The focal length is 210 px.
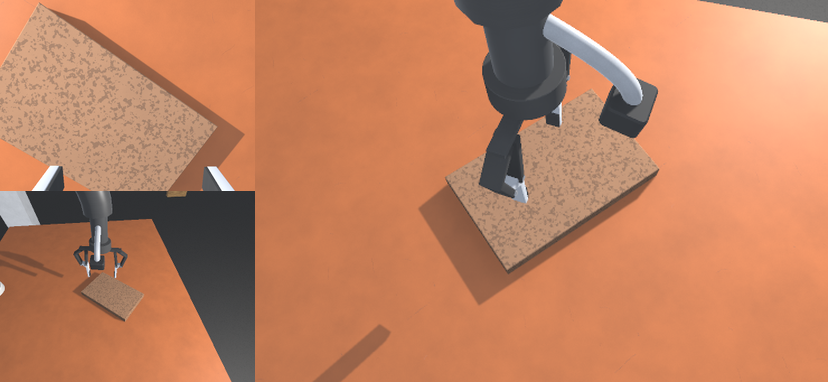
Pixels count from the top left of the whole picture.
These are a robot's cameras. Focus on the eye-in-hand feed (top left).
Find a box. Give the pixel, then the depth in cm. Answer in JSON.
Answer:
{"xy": [90, 115], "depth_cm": 20.6}

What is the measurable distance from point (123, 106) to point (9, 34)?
0.441 ft

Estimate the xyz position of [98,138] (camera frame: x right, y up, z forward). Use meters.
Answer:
(-0.029, -0.044, 0.211)

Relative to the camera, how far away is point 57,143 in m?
0.210

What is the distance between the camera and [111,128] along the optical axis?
209mm

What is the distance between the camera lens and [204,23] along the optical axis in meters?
0.215

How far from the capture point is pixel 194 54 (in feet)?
0.723

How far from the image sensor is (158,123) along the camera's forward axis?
210 mm

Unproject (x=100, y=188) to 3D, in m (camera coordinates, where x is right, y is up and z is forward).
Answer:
(-0.028, -0.098, 0.220)

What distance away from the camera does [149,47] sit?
0.713 feet

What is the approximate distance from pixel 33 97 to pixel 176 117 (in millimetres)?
141

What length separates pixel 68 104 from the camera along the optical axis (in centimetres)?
20.4

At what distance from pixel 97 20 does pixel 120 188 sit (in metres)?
0.176

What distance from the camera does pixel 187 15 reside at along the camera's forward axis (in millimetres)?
213
